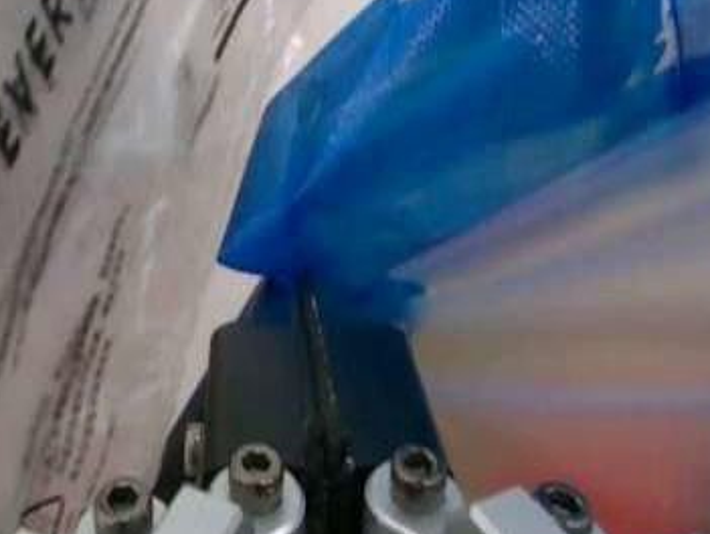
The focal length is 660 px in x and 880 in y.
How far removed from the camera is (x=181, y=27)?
272 millimetres

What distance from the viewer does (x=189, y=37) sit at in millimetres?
277

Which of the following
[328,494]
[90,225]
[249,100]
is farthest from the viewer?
[249,100]

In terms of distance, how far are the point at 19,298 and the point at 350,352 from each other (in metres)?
0.147

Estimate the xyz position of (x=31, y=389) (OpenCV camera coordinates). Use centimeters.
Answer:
(-11.4, 3.2, 21.6)

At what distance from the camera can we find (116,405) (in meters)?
0.250

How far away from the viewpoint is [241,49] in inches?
12.15

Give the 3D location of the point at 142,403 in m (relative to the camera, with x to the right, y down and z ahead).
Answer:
(-0.088, 0.043, 0.262)

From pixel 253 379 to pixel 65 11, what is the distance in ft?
0.524

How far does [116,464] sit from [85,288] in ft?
0.179

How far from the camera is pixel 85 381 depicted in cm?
23.8

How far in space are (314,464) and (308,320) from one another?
31mm

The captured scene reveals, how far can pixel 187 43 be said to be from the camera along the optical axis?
0.277 m

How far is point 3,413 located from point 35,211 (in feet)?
0.177

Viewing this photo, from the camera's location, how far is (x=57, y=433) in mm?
226

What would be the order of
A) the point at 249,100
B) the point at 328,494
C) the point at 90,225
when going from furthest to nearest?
the point at 249,100 → the point at 90,225 → the point at 328,494

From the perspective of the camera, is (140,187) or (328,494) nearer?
(328,494)

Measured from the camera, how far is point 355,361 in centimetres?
11.6

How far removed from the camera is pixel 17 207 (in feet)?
0.685

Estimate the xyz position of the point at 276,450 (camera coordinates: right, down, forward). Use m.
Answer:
(-0.012, 0.021, 0.099)

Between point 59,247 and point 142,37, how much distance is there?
2.89 inches

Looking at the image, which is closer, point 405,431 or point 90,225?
point 405,431

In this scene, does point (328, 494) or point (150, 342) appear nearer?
point (328, 494)
